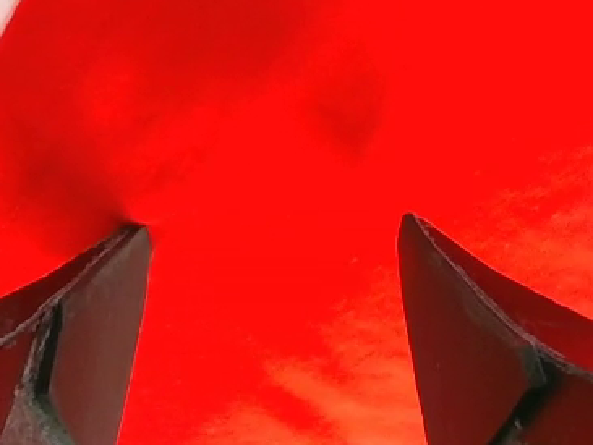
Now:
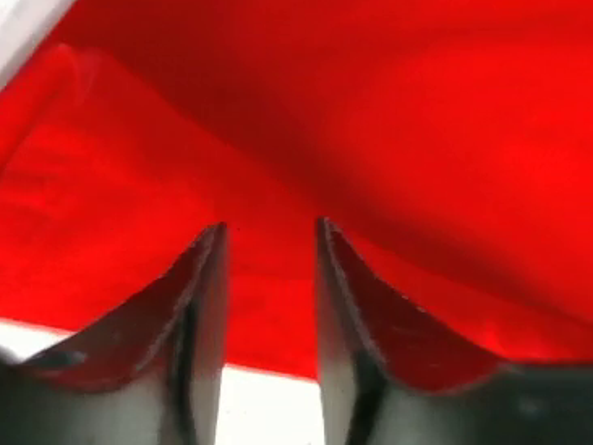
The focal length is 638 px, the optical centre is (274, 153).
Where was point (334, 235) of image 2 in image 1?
on the gripper
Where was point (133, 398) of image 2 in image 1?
on the gripper
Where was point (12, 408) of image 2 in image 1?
on the gripper
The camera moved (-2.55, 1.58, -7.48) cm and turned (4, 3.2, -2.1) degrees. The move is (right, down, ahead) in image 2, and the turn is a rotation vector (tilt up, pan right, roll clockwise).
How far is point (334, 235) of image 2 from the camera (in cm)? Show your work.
Same point in image 1: it moves with the camera, so can't triangulate
Depth ≈ 12.8 cm
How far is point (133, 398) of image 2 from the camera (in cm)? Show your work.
Same point in image 1: it moves with the camera, so can't triangulate
Depth ≈ 5.5 cm
